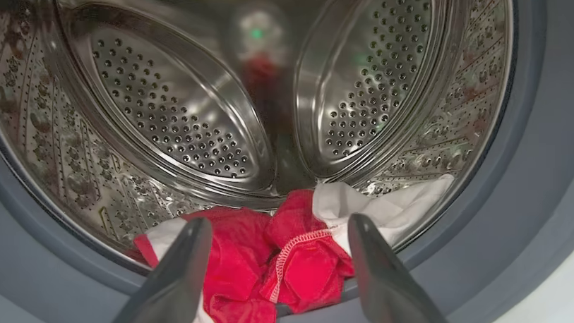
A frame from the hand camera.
Which of these is closer to the viewer: the grey gasket @ (544, 131) or the steel drum @ (177, 104)?
Should be the grey gasket.

Depth reading at the point at (71, 74)?
Approximately 0.454 m.

Which is farther away in this picture, the point at (322, 117) or the point at (77, 218)?
It's the point at (322, 117).

If you stretched a string from the point at (77, 218) straight to the steel drum @ (177, 104), how long would it be?
Close to 0.271 m.

From the viewpoint of this shot, is the point at (260, 226) under 0.8 m away? Reply YES or NO.
YES

Give the depth of the point at (566, 314) relative to the camera.
Around 0.186 m.

Next: the point at (120, 253) or the point at (480, 159), which is closer to the camera?
Looks like the point at (480, 159).

Distance, the point at (71, 74) to the point at (566, 314)?
It's about 0.553 m.

